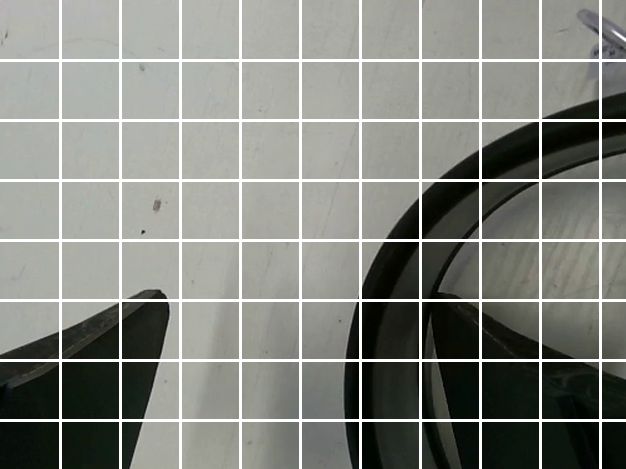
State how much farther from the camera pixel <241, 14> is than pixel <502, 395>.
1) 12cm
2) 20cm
1
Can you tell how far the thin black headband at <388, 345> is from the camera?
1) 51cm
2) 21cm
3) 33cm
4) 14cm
4
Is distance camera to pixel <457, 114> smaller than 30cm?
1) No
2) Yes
2
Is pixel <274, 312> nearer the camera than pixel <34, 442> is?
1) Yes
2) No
2
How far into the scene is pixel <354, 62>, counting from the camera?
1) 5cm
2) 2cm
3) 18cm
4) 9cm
3
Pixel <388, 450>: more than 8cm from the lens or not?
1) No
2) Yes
2
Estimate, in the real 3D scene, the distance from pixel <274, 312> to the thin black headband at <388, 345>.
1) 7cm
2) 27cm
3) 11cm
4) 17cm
1
